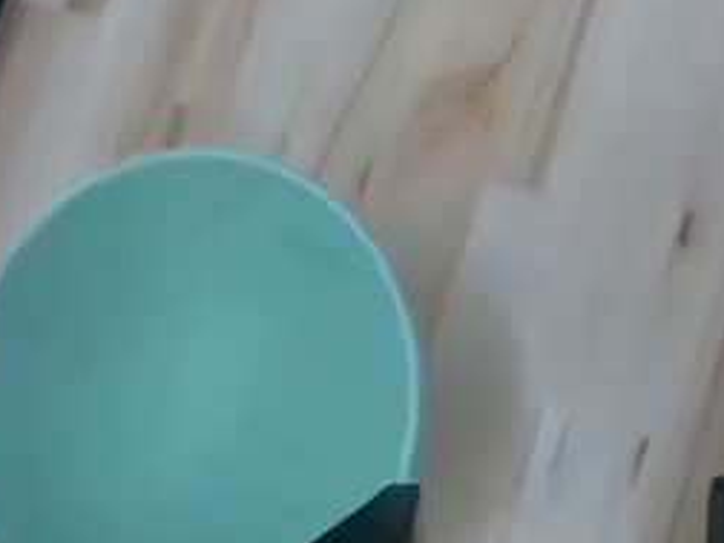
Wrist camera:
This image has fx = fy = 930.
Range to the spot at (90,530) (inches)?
Roughly 12.1 in from the viewpoint.

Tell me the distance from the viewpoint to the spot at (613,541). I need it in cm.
Roughly 29.4 cm from the viewpoint.

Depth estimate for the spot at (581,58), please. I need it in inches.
13.1 in.

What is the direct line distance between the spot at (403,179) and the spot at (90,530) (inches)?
I get 6.4 in.

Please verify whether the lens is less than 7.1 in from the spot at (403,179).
Nope

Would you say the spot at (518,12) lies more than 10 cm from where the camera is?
Yep

